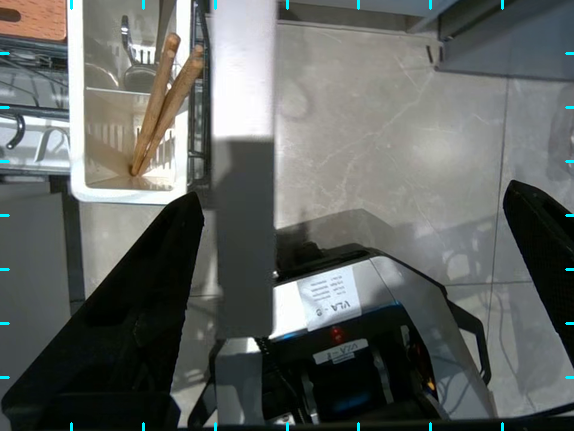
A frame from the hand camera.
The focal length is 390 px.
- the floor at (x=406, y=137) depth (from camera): 92.9 cm
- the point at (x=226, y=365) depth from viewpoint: 70.0 cm
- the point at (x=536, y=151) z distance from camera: 97.0 cm
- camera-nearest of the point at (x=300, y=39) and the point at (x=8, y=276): The point at (x=8, y=276)
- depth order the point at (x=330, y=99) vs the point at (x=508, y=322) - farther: The point at (x=508, y=322)
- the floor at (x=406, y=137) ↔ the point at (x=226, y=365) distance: 64.8 cm
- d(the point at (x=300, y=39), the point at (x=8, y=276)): 69.8 cm
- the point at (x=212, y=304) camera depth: 94.0 cm
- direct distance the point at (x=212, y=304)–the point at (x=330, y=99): 55.3 cm
